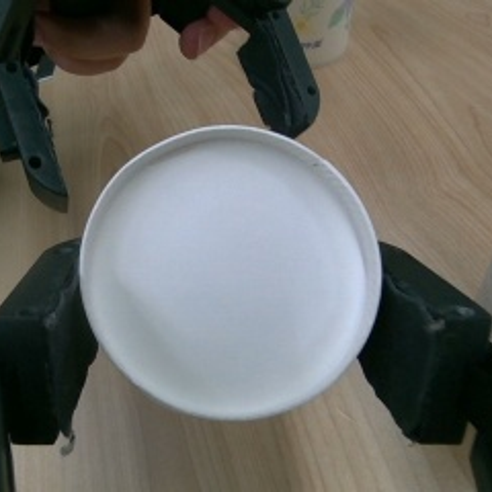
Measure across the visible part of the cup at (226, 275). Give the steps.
Actual size: about 5.2 cm
Edge pixels: (126, 376), (333, 169)
Apparent size = sqrt((333 - 126)^2 + (376 - 169)^2) = 293 px
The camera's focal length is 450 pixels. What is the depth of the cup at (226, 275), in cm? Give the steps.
Distance from the camera = focal length * actual size / apparent size = 450 * 5.2 / 293 = 8.0 cm
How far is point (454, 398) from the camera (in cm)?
7.1
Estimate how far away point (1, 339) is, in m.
0.068
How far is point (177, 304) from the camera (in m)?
0.080
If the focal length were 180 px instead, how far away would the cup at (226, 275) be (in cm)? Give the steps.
Distance from the camera = focal length * actual size / apparent size = 180 * 5.2 / 293 = 3.2 cm
